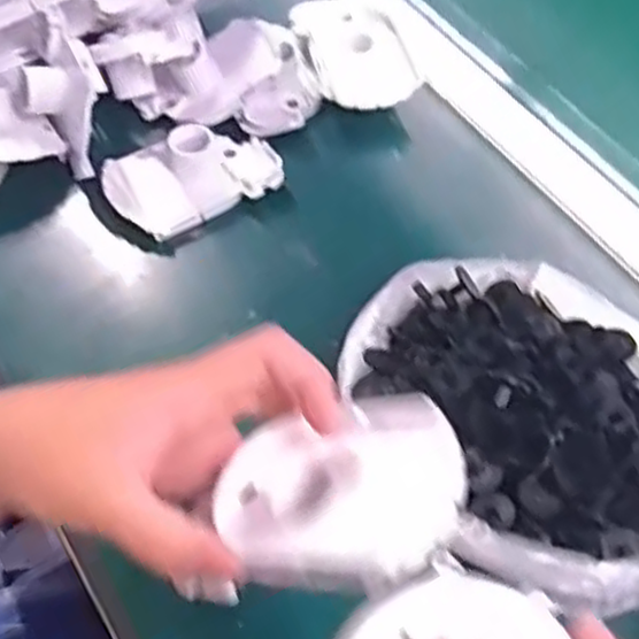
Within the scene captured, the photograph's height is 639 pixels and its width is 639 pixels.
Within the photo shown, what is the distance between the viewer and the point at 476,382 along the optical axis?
0.383 m

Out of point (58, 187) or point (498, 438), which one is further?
point (58, 187)

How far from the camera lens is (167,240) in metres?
0.505

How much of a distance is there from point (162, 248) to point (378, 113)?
0.171 metres

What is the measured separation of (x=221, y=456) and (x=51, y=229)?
0.285 meters

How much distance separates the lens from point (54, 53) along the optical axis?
536 millimetres

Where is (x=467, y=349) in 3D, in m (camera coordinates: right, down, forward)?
(0.071, 0.015, 0.398)

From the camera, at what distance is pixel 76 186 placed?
530 millimetres

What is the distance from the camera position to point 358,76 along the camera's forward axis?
22.07 inches

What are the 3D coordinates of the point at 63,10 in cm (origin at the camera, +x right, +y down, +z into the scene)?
(-16.1, -19.4, 53.8)

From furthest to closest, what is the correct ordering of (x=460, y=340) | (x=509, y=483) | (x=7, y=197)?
1. (x=7, y=197)
2. (x=460, y=340)
3. (x=509, y=483)

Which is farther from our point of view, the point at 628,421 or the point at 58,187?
the point at 58,187

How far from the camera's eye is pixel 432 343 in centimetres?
40.5

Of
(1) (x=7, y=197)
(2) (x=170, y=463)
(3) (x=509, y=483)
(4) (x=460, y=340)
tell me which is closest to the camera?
(2) (x=170, y=463)

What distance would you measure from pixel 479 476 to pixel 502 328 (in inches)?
3.00

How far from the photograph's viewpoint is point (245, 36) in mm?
571

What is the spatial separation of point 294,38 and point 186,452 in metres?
0.380

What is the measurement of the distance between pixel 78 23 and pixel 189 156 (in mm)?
137

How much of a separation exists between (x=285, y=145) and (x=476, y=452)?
0.930 ft

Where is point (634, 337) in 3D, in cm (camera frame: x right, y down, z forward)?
(16.1, 0.9, 42.2)

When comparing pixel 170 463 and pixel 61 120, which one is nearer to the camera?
pixel 170 463

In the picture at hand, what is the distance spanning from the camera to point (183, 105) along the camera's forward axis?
0.556m

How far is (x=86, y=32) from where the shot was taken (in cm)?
56.6
